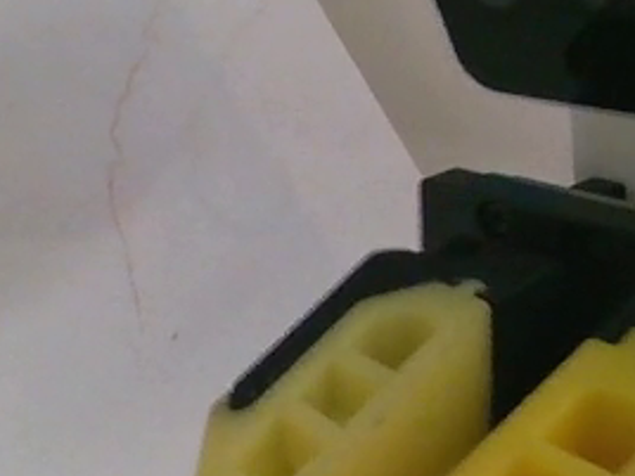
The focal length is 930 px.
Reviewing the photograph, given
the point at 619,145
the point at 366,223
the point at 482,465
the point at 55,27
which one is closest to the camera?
the point at 482,465

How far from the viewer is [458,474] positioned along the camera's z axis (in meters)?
0.108

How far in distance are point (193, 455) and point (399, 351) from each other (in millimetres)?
217

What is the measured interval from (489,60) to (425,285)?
33 millimetres

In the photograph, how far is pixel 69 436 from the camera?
29.2 cm

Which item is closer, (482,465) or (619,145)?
(482,465)

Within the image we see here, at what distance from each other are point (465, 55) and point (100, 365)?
21.4 cm

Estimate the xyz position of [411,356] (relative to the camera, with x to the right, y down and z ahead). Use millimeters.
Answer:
(12, 16, 128)

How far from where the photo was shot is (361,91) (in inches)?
24.05

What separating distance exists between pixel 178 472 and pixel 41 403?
0.061 m

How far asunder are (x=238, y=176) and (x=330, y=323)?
311mm

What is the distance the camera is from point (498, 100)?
652 mm

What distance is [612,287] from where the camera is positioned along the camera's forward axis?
13.9 centimetres

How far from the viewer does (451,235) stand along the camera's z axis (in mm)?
158

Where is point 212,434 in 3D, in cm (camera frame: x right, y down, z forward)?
(-1.5, 2.8, 12.9)

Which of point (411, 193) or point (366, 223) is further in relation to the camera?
point (411, 193)

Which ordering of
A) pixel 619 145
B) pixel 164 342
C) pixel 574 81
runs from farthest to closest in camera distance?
pixel 164 342 → pixel 619 145 → pixel 574 81

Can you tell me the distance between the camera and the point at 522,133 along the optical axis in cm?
65.2

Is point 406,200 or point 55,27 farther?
point 406,200

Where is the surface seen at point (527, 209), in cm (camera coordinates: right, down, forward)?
(3.2, -0.4, 14.8)

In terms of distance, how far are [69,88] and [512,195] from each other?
0.852ft

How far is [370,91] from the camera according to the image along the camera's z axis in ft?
2.043

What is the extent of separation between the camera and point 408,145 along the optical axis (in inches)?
26.84
